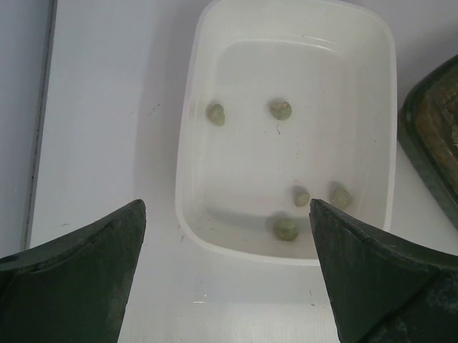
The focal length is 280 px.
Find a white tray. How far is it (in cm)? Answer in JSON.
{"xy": [320, 56], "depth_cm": 45.5}
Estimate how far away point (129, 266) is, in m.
0.124
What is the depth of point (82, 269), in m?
0.086
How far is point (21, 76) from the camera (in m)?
0.437
